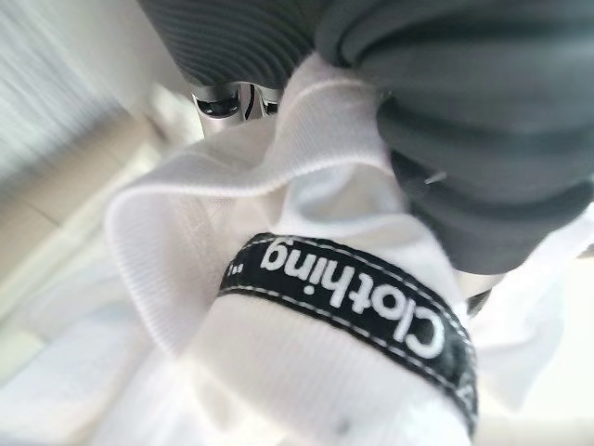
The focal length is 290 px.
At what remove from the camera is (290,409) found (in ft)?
0.210

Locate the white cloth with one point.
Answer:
[306,373]

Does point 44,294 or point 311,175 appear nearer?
point 311,175

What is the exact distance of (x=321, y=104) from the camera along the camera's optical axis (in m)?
0.070

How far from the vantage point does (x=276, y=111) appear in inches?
4.39

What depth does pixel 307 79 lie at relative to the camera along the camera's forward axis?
0.229 ft

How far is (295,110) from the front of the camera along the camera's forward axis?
2.80 inches

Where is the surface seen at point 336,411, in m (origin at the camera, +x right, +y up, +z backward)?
(0.007, -0.037, -0.061)

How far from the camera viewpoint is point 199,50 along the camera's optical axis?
0.249 feet

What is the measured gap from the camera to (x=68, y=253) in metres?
0.465

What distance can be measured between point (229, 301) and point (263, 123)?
0.177 ft

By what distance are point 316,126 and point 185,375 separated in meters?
0.073

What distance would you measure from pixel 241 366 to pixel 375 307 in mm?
34

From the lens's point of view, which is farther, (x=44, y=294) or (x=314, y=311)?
(x=44, y=294)

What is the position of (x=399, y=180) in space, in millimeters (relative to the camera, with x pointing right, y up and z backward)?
(22, 13, -67)

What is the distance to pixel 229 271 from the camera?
8.3 centimetres

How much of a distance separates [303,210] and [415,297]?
3.3 centimetres
